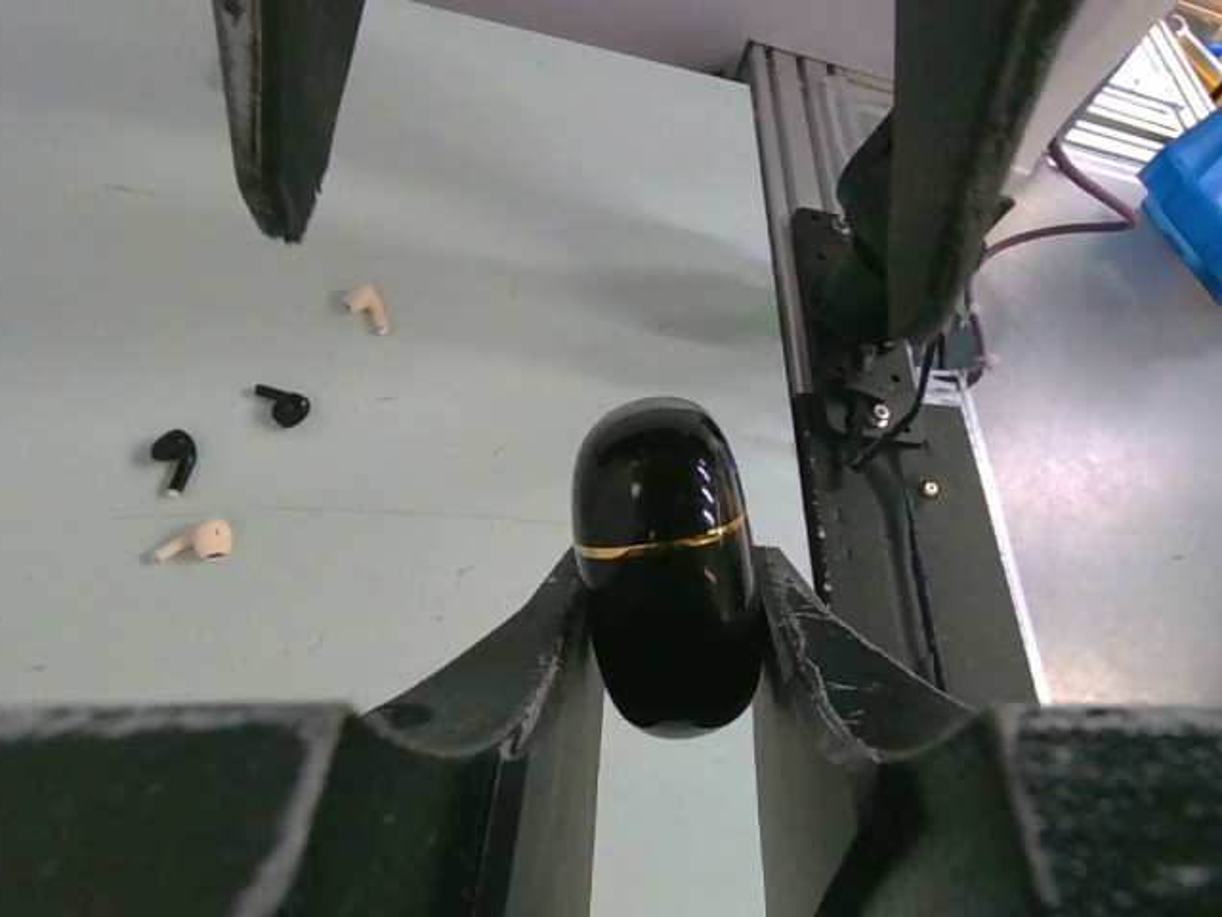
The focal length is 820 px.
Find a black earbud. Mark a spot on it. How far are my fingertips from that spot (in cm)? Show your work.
Where the fingertips would meet: at (686, 565), depth ≈ 14.9 cm
Black earbud: at (174, 447), depth ≈ 37.5 cm
Ahead = object depth − fingertip depth = 37.5 − 14.9 = 22.6 cm
Right of the fingertips ≈ -23.8 cm
Down from the fingertips ≈ -2.4 cm
Distance = √(ahead² + right² + down²) = √(22.6² + (-23.8)² + (-2.4)²) = 32.9 cm
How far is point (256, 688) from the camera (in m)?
0.342
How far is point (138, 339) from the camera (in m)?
0.408
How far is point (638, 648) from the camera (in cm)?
9.5
